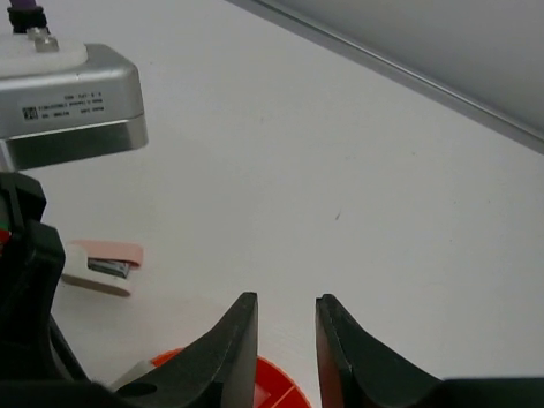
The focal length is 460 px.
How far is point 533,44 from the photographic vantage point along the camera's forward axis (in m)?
0.550

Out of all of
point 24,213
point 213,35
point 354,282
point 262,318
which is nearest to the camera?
point 24,213

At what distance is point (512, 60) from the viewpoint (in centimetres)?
57.5

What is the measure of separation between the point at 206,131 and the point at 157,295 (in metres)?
0.182

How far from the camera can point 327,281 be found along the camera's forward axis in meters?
0.432

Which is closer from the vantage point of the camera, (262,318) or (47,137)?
(47,137)

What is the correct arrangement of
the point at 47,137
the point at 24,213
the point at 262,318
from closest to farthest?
the point at 47,137 < the point at 24,213 < the point at 262,318

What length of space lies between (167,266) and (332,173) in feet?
0.661

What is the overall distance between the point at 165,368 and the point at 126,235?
34.7 cm

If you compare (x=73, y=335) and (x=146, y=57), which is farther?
(x=146, y=57)

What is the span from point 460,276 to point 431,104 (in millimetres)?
232

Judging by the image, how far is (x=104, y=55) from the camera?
13.0cm

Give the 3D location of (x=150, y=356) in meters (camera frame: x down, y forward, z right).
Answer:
(0.125, 0.368, -0.100)

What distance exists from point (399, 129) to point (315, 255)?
205 mm

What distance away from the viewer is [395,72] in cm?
61.0

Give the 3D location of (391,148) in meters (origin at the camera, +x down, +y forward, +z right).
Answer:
(-0.065, 0.528, 0.139)

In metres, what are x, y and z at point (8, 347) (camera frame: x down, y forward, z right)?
(0.046, 0.145, -0.084)

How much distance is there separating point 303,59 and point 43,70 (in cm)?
48.0

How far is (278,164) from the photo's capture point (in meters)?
0.485

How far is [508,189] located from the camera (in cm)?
53.7

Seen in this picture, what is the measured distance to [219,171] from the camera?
0.466 m

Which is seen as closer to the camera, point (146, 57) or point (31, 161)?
point (31, 161)

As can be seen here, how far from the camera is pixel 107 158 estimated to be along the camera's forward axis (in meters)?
0.446
